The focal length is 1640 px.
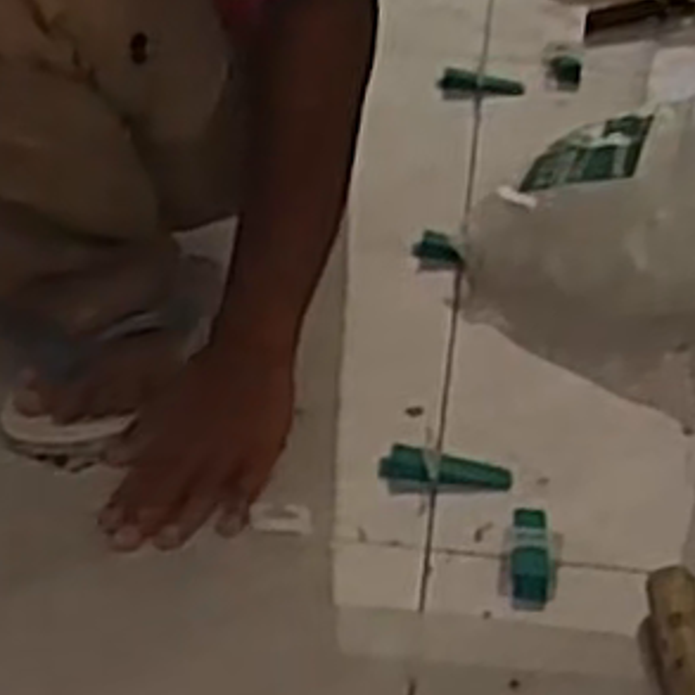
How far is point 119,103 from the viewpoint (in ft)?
3.197

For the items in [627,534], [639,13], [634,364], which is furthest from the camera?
[639,13]

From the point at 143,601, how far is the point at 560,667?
25.0cm

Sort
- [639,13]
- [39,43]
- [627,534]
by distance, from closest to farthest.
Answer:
1. [39,43]
2. [627,534]
3. [639,13]

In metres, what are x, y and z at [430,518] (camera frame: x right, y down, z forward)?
(0.054, 0.111, 1.062)

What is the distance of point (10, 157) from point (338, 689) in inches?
13.86

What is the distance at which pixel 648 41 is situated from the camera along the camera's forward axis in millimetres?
1801

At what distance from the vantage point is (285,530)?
1.024 metres

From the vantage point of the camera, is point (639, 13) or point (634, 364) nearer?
point (634, 364)

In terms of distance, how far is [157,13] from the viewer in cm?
95.7

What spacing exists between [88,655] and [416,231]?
0.559m

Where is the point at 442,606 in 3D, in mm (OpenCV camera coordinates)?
(58, 158, 994)

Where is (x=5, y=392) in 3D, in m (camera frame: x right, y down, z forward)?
(-0.229, 0.030, 1.110)

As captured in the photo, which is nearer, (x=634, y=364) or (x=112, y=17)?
(x=112, y=17)

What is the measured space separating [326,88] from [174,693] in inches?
15.27

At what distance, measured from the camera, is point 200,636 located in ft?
3.144

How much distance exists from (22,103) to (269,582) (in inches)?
12.51

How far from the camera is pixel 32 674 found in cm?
93.0

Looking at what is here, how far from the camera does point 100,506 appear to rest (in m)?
1.040

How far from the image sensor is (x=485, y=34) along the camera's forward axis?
5.686 ft

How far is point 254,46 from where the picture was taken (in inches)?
41.38

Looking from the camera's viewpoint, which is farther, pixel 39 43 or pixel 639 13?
pixel 639 13

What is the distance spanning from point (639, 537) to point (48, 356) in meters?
0.415
